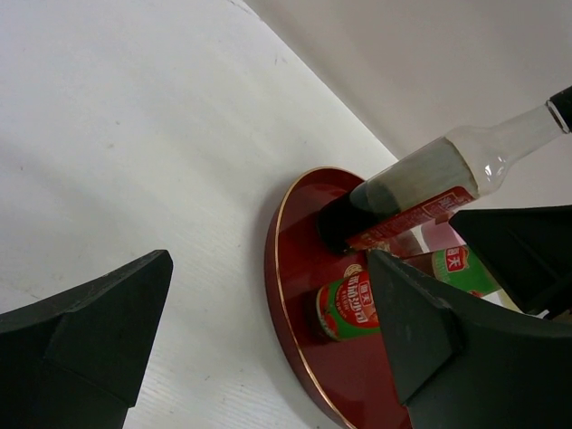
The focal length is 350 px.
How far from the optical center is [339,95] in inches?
24.05

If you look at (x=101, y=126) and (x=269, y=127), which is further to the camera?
(x=269, y=127)

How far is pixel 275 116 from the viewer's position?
0.44 metres

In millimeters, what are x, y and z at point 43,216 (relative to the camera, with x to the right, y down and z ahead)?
(-150, 1, 213)

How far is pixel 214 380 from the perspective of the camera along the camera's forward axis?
9.55 inches

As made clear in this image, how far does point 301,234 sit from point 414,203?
0.12m

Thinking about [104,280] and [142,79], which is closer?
[104,280]

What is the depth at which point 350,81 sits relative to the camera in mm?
603

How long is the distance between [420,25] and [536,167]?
342 mm

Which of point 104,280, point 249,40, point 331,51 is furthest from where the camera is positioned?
point 331,51

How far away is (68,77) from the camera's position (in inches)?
10.46

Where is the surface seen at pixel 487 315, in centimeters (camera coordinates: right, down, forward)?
(4.4, 2.2, 7.7)

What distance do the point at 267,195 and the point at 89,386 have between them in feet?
0.94

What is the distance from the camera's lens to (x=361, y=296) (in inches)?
11.17

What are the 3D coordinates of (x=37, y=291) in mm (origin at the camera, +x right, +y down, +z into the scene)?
(-141, 44, 195)

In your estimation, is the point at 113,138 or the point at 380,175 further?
the point at 380,175

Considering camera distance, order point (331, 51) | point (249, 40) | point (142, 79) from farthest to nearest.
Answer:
point (331, 51) → point (249, 40) → point (142, 79)

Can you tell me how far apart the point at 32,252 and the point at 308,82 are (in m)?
0.44

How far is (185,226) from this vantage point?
11.03 inches

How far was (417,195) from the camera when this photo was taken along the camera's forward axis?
0.31 m

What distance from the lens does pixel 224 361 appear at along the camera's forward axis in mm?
254

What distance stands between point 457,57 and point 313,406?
52.7 centimetres

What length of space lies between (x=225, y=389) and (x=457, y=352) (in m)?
0.21
